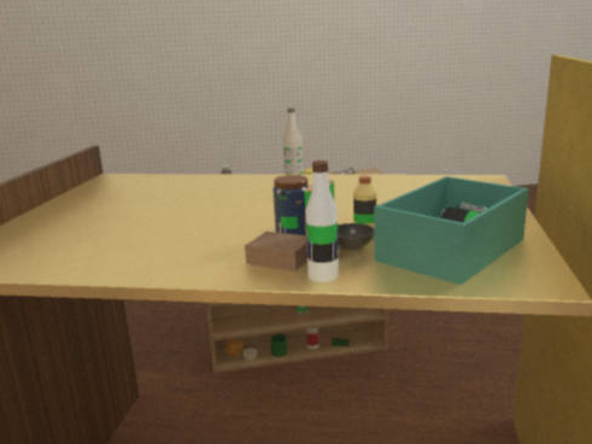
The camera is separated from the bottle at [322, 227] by 1082mm.
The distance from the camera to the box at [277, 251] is 1175mm.
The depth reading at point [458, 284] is 1081mm.
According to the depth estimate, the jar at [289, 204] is 1265mm from the camera.
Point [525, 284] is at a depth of 1069mm.
